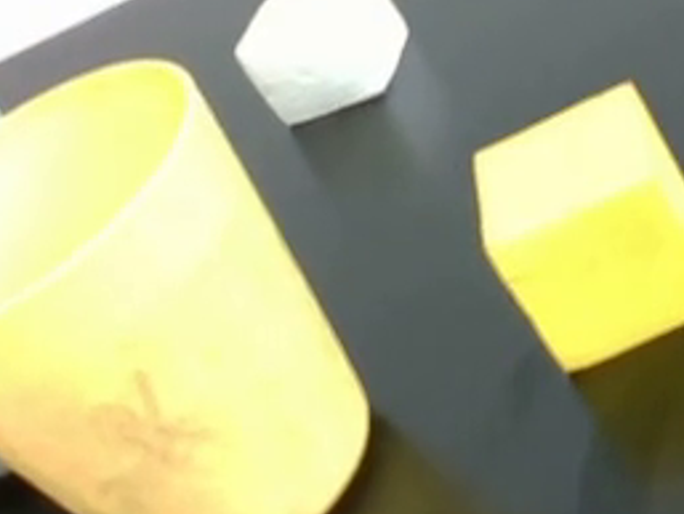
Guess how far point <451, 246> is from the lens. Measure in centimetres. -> Roughly 37.9 cm.
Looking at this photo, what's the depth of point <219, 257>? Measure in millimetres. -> Depth: 302 mm.
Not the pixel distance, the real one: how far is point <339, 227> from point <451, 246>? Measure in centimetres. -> About 4.4 cm, straight-line.
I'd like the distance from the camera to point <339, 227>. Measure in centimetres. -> Around 41.4 cm.
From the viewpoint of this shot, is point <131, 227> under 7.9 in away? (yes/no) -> No.
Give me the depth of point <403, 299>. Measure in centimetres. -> Approximately 37.2 cm.
